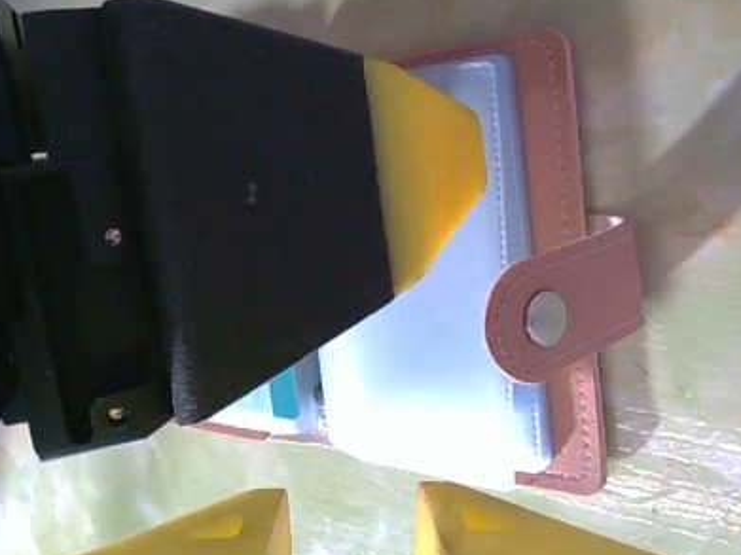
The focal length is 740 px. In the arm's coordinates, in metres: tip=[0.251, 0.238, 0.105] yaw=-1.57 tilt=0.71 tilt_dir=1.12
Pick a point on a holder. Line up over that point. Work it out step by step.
Holder: at (457, 347)
Going straight down, the gripper lands at: (594, 346)
Error right in the picture: about -0.029 m
Error up in the picture: about -0.003 m
Picture right, in the arm's axes = (cos(yaw), sin(yaw)) = (cos(-1.57), sin(-1.57)) = (0.001, -1.000)
Picture up, in the arm's axes = (-sin(yaw), cos(yaw)) = (1.000, 0.001)
Move = error right * picture right + error up * picture up = -0.029 * (0.001, -1.000) + (-0.003) * (1.000, 0.001) = (-0.003, 0.029) m
New position = tip + move = (0.251, 0.238) + (-0.003, 0.029) = (0.248, 0.267) m
Length of the move = sqrt((-0.003)^2 + 0.029^2) = 0.029 m
Lined up to begin with (within 0.02 m)? 0.029 >= 0.02, so no
